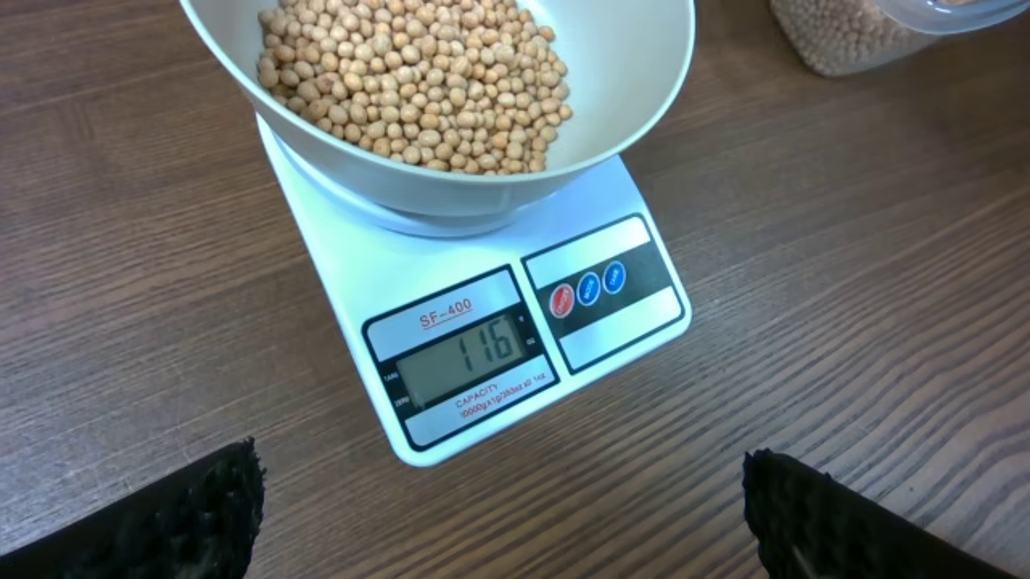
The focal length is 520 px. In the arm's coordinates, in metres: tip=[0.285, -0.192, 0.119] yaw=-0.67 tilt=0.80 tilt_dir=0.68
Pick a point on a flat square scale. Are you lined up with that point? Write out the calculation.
Flat square scale: at (330, 209)
Where the gripper would land if lowered vertically: (440, 468)
Gap right in the picture ~ -0.053 m
Gap up in the picture ~ 0.099 m
Picture right, in the arm's axes = (cos(yaw), sin(yaw)) = (cos(-0.67), sin(-0.67)) = (0.784, -0.621)
Picture up, in the arm's axes = (-sin(yaw), cos(yaw)) = (0.621, 0.784)
Move = gap right * picture right + gap up * picture up = -0.053 * (0.784, -0.621) + 0.099 * (0.621, 0.784) = (0.020, 0.111) m
New position = tip + move = (0.285, -0.192) + (0.020, 0.111) = (0.305, -0.081) m
Distance to move = sqrt(0.020**2 + 0.111**2) = 0.113 m
Lined up (within 0.02 m)? 0.113 >= 0.02, so no
